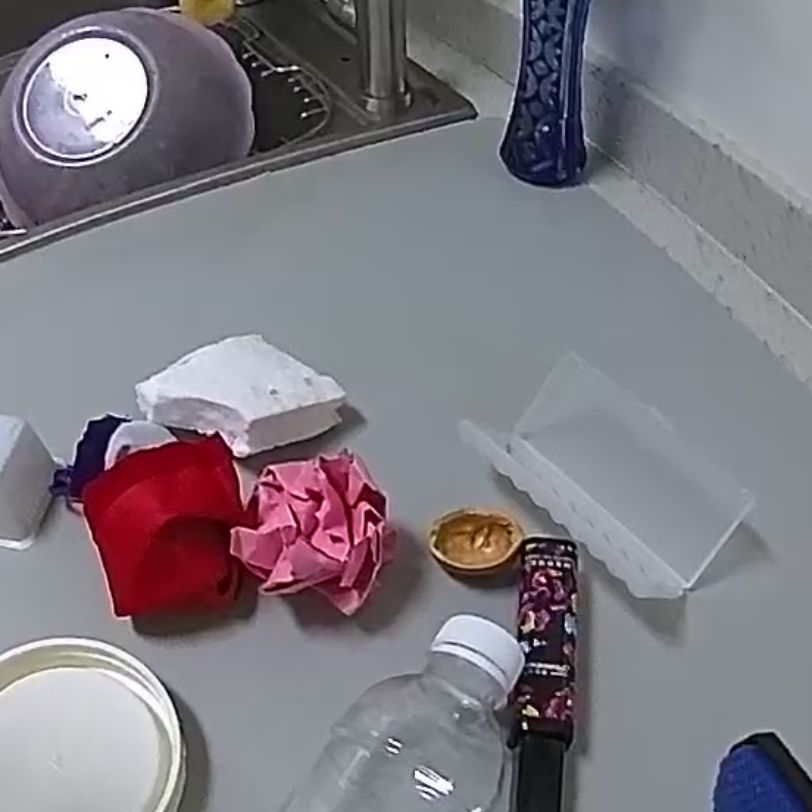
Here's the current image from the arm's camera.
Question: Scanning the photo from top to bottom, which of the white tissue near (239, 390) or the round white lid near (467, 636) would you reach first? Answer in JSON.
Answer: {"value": "the white tissue"}

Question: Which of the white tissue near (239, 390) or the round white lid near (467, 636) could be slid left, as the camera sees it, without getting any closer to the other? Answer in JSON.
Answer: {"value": "the white tissue"}

